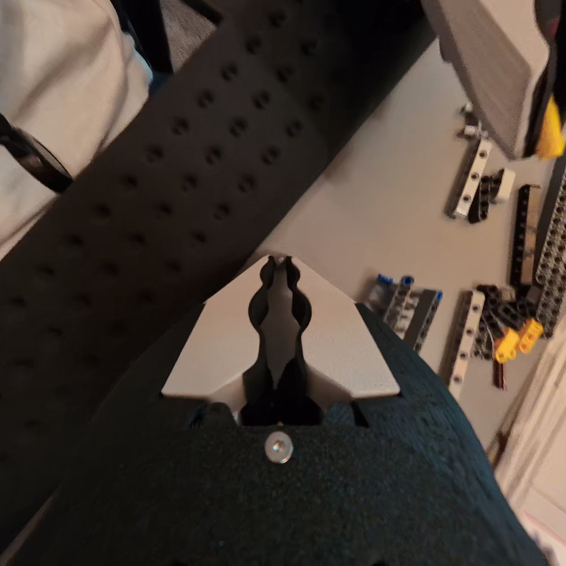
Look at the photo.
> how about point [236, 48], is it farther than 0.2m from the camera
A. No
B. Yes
A
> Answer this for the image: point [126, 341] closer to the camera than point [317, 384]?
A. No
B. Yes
A
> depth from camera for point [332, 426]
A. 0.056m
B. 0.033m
A
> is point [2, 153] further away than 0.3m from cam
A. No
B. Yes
A
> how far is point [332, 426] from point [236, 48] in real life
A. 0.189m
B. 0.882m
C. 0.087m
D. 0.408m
A
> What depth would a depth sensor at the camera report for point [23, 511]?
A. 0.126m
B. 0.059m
A
